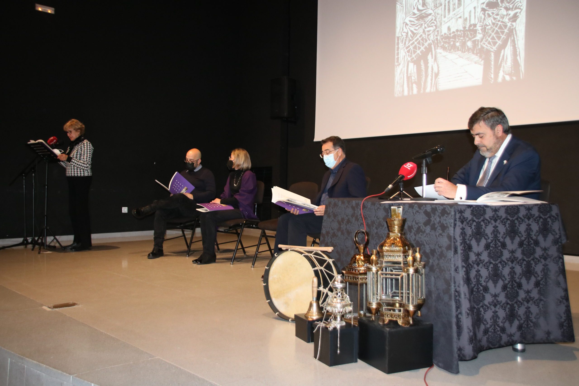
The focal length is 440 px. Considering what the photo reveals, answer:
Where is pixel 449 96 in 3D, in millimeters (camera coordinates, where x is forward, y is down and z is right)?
(5176, -1148, 1895)

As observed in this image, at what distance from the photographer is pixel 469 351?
177 centimetres

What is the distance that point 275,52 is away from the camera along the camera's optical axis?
25.0ft

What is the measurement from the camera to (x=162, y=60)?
7363 millimetres

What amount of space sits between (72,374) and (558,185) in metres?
4.78

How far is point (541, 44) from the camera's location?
4496 millimetres

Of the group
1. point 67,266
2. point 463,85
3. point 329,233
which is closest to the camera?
point 329,233

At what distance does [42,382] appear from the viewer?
188 centimetres

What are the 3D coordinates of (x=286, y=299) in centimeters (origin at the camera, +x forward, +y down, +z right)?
(246, 60, -2)

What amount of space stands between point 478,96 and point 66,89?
5.52 m

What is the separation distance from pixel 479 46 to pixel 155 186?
17.1ft

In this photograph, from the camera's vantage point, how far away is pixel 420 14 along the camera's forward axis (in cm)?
542

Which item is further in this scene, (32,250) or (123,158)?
(123,158)

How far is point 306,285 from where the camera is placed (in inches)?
91.7

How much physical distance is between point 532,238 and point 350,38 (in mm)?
4956

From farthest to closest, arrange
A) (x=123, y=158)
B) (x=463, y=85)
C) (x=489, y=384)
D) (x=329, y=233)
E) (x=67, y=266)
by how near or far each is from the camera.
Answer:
(x=123, y=158), (x=463, y=85), (x=67, y=266), (x=329, y=233), (x=489, y=384)

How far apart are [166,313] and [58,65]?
199 inches

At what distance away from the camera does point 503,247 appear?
1.95m

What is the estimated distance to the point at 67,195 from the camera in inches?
249

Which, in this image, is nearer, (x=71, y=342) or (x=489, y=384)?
(x=489, y=384)

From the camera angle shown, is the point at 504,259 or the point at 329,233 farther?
the point at 329,233

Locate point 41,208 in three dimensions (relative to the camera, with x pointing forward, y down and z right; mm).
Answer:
(6066, 214, -3440)

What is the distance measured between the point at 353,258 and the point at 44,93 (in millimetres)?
5670
